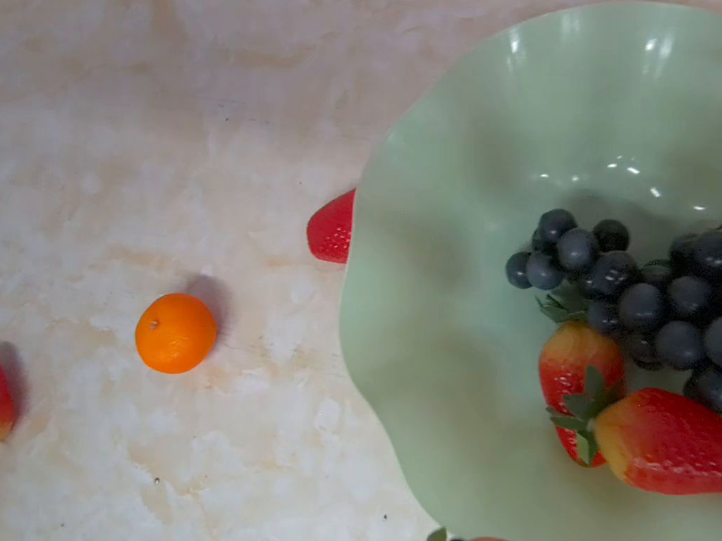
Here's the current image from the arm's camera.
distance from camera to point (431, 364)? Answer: 222 millimetres
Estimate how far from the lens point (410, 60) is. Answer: 303 millimetres
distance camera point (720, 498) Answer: 152 millimetres
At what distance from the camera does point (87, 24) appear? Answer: 407 millimetres
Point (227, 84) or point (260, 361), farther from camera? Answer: Point (227, 84)
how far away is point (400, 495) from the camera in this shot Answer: 243 millimetres
